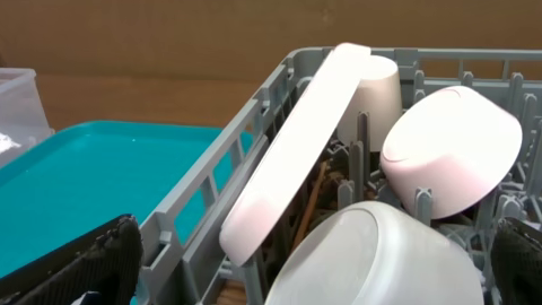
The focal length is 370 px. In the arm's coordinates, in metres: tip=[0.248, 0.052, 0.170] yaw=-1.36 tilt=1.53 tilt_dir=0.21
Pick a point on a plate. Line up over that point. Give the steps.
Plate: at (297, 154)
Where the gripper would land: below the image
Gap right in the image ≈ -0.013 m
Gap up in the image ≈ 0.096 m
Image right, in the arm's axes = (cos(yaw), sin(yaw)) = (cos(-1.36), sin(-1.36)) = (0.209, -0.978)
Image up, in the arm's axes = (-sin(yaw), cos(yaw)) = (0.978, 0.209)
Move = gap right · image right + gap up · image up = -0.013 · (0.209, -0.978) + 0.096 · (0.978, 0.209) = (0.091, 0.033) m
Goal = tip + move = (0.248, 0.052) + (0.091, 0.033) = (0.339, 0.085) m
Distance to move = √(0.091² + 0.033²) = 0.097 m
Lined up before moving (within 0.02 m)? 0.097 ≥ 0.02, so no
